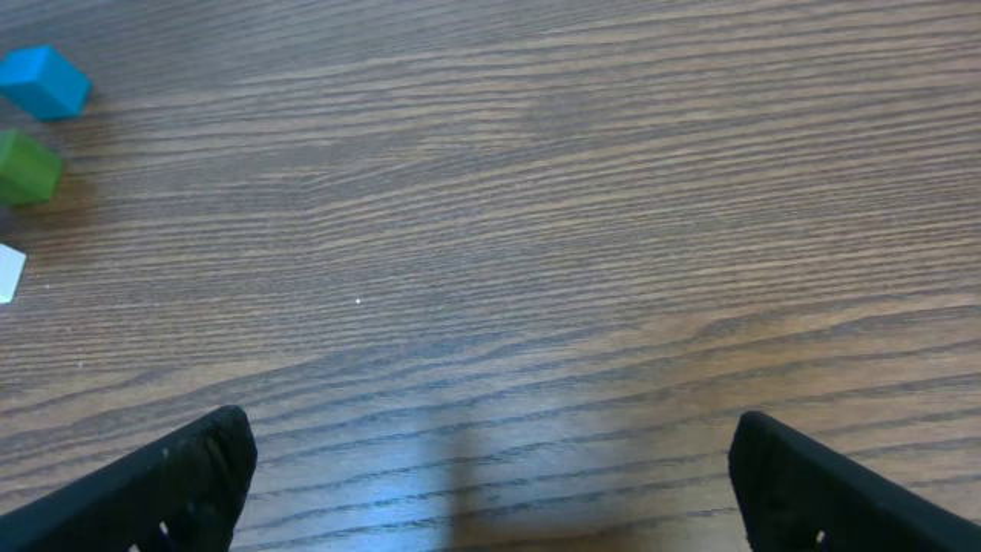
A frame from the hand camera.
**Question:** Is a rightward sweep from the image centre the one that risks meeting the blue cube at (42, 83)?
**Answer:** No.

**Question:** Would a gripper entering from the right border of the photo reach the green cube at (28, 163) sooner than one entering from the left border?
**Answer:** No.

**Question:** Using clock directions with 12 straight ahead, is the blue cube at (42, 83) nearer 9 o'clock or 3 o'clock for someone behind the camera facing the same way?
**Answer:** 9 o'clock.

